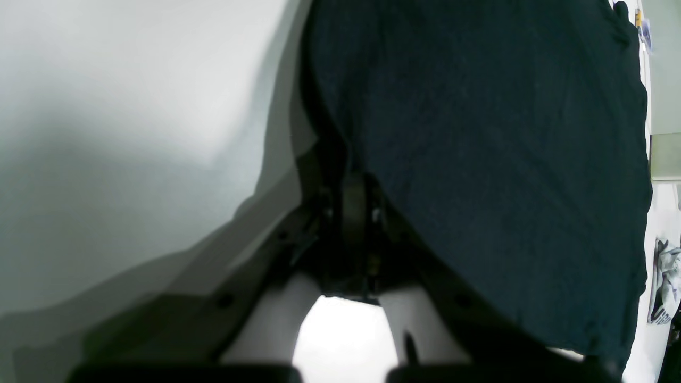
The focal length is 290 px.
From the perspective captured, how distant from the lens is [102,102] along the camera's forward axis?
0.292 ft

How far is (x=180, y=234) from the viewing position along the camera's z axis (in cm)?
10.0

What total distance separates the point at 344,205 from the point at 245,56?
7.2 cm

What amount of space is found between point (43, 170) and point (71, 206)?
0.012 meters

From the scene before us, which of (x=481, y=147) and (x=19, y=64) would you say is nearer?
(x=19, y=64)

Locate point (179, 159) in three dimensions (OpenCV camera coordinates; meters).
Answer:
(-0.058, -0.012, 0.100)

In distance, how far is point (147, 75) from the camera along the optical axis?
0.096 meters

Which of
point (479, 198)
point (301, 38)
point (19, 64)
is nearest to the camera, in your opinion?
point (19, 64)

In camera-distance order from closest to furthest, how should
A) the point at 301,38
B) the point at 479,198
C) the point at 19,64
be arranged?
the point at 19,64 < the point at 301,38 < the point at 479,198

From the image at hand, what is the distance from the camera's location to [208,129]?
10.6 centimetres

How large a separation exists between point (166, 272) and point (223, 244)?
0.020 meters

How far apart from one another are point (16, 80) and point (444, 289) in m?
0.127

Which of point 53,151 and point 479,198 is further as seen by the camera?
point 479,198

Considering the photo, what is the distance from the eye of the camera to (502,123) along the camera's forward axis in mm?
195

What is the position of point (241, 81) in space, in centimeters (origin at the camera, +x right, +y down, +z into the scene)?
(-4.1, -4.4, 11.3)

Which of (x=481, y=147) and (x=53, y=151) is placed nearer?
(x=53, y=151)

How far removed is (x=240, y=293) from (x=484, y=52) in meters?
0.198

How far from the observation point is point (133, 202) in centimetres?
9.3

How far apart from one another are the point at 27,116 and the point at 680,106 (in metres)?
0.993

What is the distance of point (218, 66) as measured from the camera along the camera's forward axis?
0.355 feet

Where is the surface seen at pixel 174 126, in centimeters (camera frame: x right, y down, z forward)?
(-5.9, -2.4, 10.0)

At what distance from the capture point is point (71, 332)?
84 mm

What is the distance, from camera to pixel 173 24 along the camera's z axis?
0.328 ft
